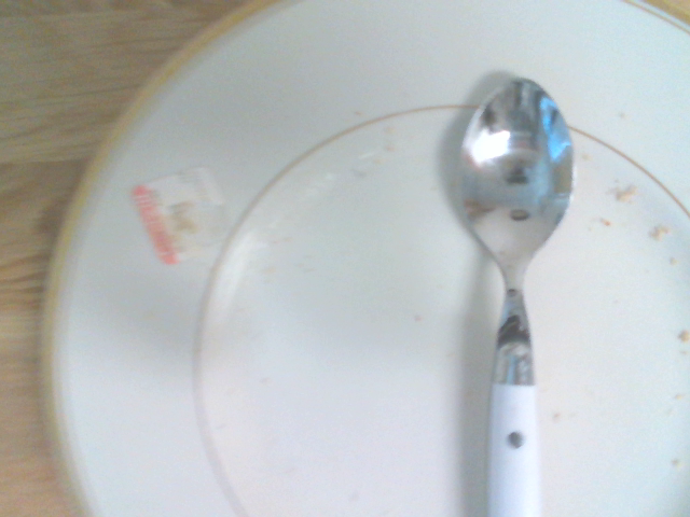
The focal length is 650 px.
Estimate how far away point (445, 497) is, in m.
0.214
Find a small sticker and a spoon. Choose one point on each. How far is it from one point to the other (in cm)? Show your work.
Small sticker: pixel (182, 217), depth ≈ 21.8 cm
Spoon: pixel (515, 217), depth ≈ 21.4 cm
Gap in the image plane ≈ 11.0 cm
Depth gap = 21.8 - 21.4 = 0.4 cm
Straight-line distance = √(gap in the image plane² + depth gap²) = √(11.0² + 0.4²) = 11.0 cm
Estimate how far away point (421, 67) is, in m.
0.219
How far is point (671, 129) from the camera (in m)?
0.217
